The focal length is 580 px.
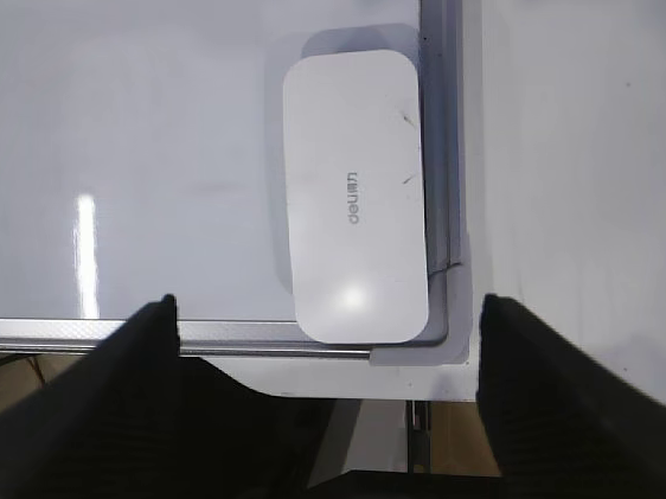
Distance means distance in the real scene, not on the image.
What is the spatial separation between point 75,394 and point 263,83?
23.1 centimetres

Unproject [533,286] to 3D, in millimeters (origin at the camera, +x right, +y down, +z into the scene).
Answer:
(100, 18, 291)

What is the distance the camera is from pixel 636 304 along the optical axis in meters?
0.284

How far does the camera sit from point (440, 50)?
0.273 meters

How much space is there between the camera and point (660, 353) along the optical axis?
11.20 inches

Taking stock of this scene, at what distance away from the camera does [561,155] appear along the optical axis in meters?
0.281

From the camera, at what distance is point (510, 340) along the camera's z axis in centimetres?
10.4

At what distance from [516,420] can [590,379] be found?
0.066 ft

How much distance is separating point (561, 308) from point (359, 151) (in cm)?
12.9

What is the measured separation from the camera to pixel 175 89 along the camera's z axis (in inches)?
11.72

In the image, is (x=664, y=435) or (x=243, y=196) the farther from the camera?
(x=243, y=196)

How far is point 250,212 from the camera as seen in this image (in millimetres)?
300

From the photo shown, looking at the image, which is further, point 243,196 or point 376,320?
point 243,196

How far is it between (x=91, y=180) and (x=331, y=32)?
0.149m

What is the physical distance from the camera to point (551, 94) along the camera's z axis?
27.7 centimetres

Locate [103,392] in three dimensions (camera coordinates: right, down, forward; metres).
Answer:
(-0.032, 0.020, 0.084)

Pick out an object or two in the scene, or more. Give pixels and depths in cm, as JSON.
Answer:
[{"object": "eraser", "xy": [354, 197], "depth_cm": 25.7}]

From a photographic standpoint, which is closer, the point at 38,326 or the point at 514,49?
the point at 514,49
